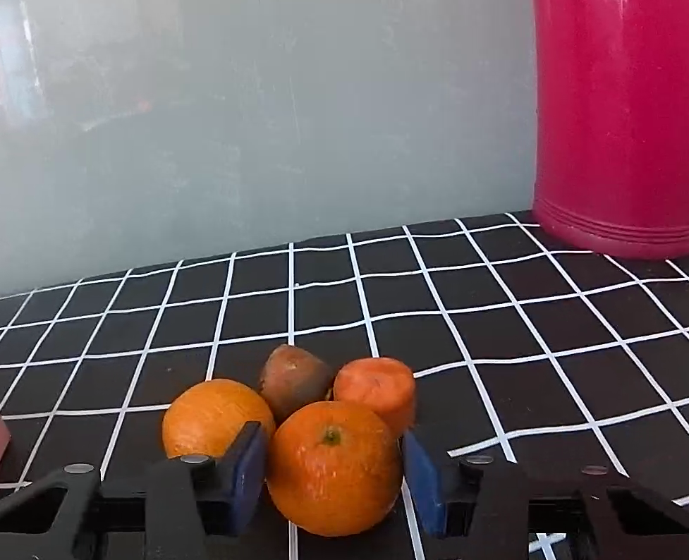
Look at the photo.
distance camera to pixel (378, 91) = 35 centimetres.
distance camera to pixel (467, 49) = 35 centimetres.
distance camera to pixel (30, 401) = 23 centimetres.
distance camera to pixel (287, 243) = 36 centimetres.
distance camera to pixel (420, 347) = 24 centimetres.
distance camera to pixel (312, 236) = 39 centimetres.
